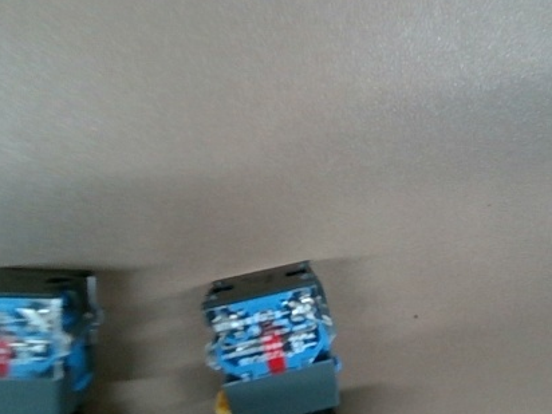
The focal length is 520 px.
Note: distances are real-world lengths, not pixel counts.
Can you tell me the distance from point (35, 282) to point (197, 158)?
6.0cm

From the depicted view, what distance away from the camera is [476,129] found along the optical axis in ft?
0.534

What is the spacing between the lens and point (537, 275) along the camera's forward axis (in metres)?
0.171

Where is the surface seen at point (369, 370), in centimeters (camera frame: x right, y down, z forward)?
(3.3, 5.7, 17.6)

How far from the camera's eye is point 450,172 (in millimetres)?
165

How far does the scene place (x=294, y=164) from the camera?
0.539 ft

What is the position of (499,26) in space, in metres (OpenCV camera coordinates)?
(0.069, -0.056, 0.158)

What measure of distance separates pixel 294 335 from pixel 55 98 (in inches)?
3.88

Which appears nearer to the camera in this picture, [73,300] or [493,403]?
[73,300]

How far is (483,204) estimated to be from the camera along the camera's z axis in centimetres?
16.7

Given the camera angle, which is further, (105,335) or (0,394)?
(105,335)

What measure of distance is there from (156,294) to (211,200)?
36mm

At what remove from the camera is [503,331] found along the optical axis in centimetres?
17.4

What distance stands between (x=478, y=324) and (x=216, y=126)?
0.111 m

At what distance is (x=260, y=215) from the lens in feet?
0.548

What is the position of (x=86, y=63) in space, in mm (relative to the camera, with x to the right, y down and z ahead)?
(-55, -41, 159)

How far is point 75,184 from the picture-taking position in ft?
0.540

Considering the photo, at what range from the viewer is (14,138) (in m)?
0.162

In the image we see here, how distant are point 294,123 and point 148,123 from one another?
0.044m

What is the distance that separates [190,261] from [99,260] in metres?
0.028
